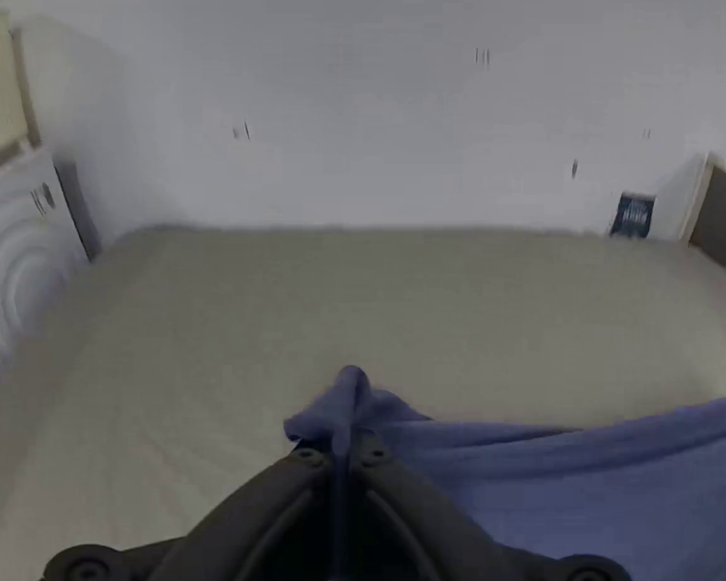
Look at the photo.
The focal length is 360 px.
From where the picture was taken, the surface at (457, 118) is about 86 centimeters away.
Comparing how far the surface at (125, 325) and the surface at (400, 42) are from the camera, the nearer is the surface at (125, 325).
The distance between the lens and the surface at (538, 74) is 77 centimeters.
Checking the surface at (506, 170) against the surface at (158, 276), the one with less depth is the surface at (158, 276).
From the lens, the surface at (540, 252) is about 88 centimeters away.
